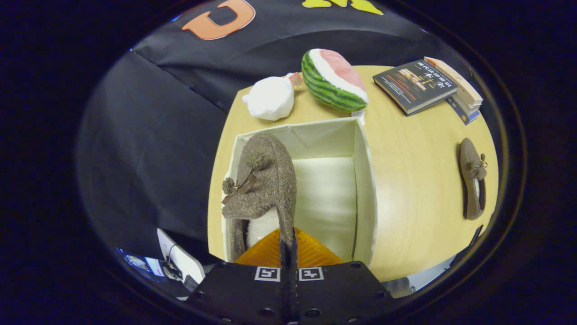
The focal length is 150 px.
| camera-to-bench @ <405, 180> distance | 25 centimeters |
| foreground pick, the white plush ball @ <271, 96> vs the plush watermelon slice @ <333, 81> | The plush watermelon slice |
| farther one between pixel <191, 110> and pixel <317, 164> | Pixel <191, 110> |
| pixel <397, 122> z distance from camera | 29 centimeters |
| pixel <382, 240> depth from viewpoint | 22 centimeters |
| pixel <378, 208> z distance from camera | 26 centimeters |
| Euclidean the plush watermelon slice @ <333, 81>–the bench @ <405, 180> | 30 centimeters |
